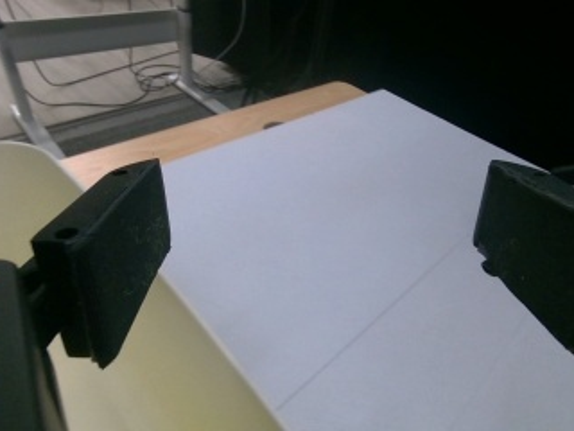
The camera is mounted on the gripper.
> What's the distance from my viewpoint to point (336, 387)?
0.9 feet
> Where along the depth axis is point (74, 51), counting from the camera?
5.3 feet
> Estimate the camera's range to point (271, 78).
6.4 feet
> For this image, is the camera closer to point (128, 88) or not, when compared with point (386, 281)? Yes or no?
no
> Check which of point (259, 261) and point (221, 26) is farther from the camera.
point (221, 26)
